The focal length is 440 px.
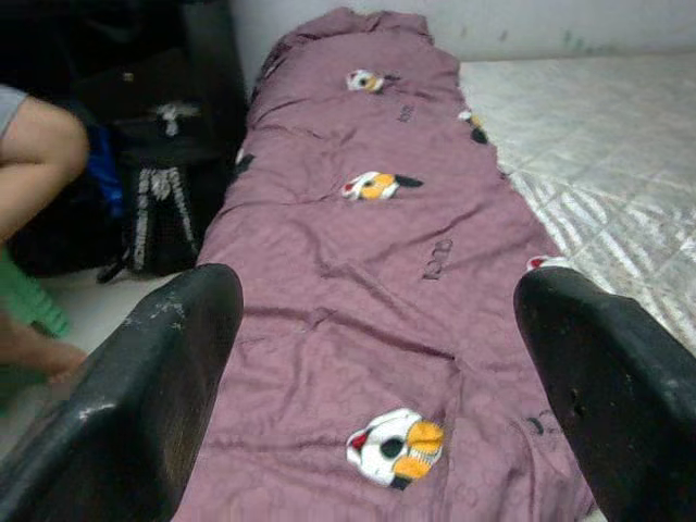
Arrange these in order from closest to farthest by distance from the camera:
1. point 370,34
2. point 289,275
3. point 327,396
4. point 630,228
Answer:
point 327,396, point 289,275, point 630,228, point 370,34

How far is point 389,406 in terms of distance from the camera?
1.312 feet

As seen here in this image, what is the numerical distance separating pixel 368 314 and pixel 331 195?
0.919ft

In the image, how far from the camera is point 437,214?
0.646m

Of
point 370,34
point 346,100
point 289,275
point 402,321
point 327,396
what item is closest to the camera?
point 327,396

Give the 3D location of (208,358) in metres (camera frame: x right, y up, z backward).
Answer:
(-0.027, -0.019, -0.083)

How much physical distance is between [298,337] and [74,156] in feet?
2.154

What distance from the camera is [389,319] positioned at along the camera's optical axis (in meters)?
0.496

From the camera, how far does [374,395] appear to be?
0.412 m

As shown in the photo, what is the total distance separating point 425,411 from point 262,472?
0.483 ft

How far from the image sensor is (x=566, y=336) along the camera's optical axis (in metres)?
0.078

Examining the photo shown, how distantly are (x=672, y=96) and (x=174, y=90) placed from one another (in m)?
1.140

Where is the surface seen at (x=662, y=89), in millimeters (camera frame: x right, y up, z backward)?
(734, 402, -1060)

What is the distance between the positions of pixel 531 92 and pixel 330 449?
3.289 ft

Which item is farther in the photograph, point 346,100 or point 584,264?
point 346,100

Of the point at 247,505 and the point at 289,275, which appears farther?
the point at 289,275

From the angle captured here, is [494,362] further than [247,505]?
Yes

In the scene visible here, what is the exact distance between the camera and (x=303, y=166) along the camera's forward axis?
792mm

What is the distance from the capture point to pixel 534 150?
0.841 metres

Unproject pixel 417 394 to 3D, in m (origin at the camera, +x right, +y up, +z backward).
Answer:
(0.059, -0.126, -0.414)

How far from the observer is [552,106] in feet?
3.289

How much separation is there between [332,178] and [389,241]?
0.677ft

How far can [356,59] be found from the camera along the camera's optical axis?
3.620 ft
